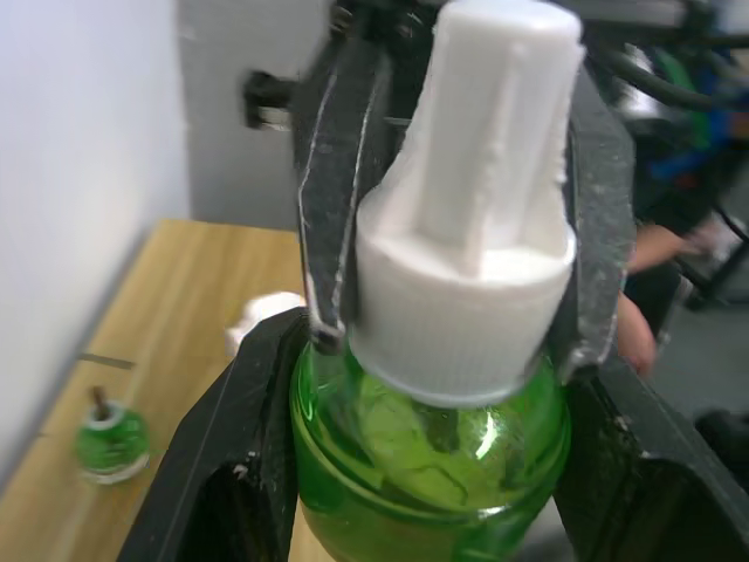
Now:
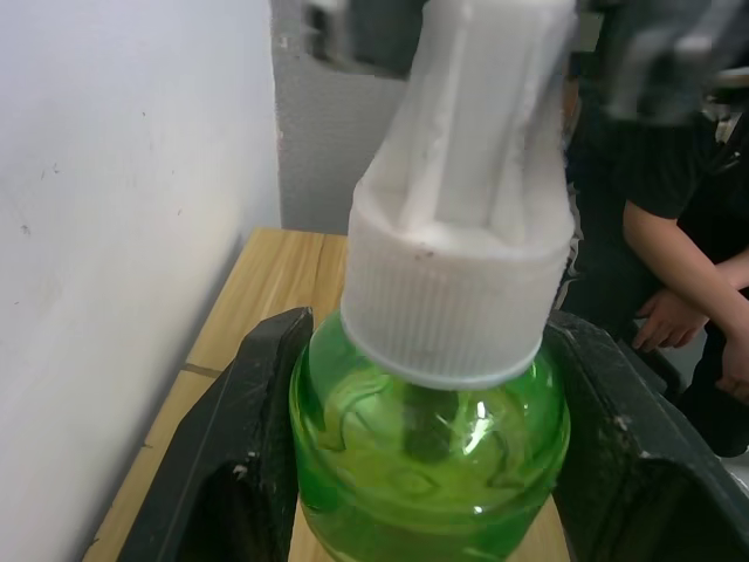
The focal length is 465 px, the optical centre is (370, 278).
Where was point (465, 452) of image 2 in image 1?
moved
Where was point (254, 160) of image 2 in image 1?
[159, 151]
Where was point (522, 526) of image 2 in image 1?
on the gripper
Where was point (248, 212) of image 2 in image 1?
[153, 203]
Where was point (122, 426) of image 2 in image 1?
[15, 416]
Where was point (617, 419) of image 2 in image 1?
on the gripper
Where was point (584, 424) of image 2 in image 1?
on the gripper
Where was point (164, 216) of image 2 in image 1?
[59, 205]
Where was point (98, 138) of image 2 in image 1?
out of view
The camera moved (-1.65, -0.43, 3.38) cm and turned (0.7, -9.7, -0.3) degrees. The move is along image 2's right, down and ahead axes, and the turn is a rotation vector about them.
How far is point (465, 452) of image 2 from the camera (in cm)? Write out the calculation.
Match in image 1: it moved, so can't triangulate
Estimated depth ~ 6.1 cm
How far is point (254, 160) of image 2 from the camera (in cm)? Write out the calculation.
Match in image 1: (159, 151)
Lens distortion: small
Without the rotation = (159, 151) rotated by (-0.7, 9.7, 0.3) degrees = (249, 163)
Parallax in x = 249 - 254 = -5 px, too small to triangulate
Estimated depth ~ 59.1 cm
